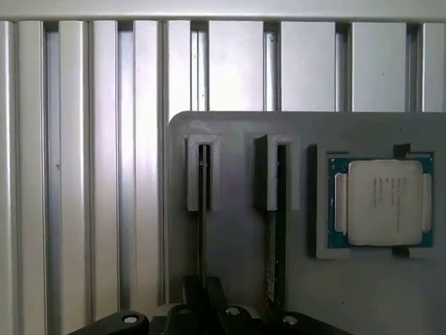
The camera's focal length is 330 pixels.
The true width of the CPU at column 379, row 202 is 0.051 m.
